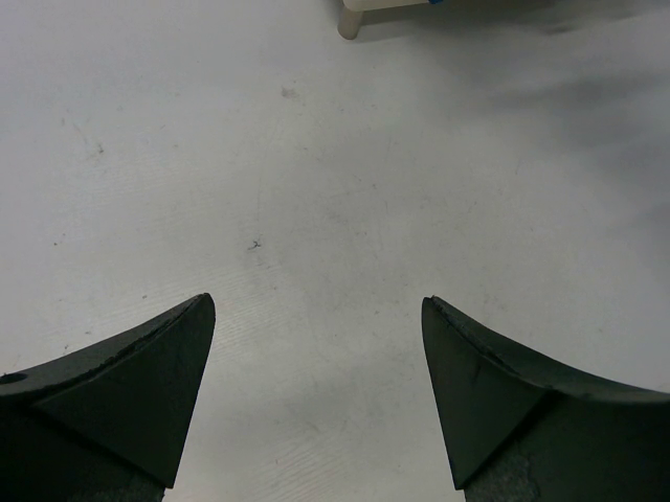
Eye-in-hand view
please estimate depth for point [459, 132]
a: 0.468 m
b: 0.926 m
a
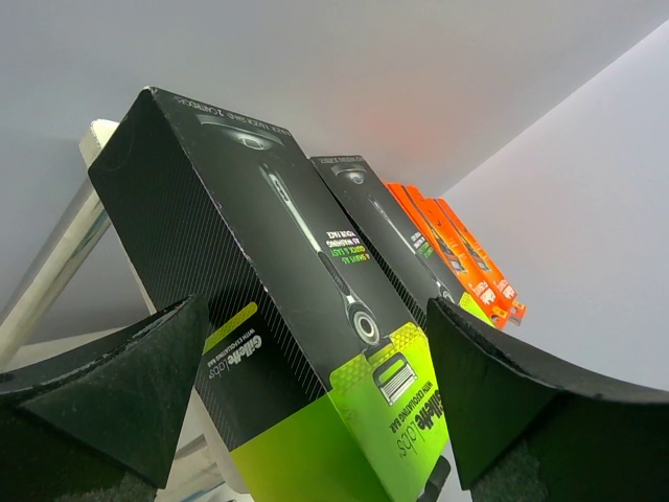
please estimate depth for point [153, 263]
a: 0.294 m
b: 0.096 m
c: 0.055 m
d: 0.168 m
d
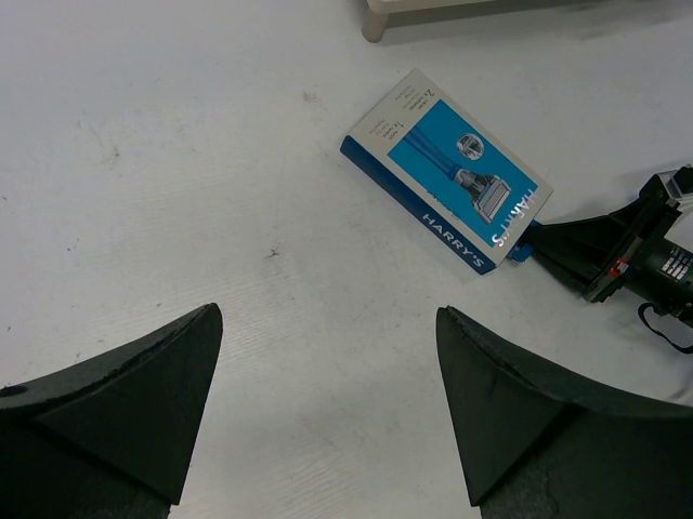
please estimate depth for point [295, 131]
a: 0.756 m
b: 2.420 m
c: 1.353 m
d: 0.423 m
d
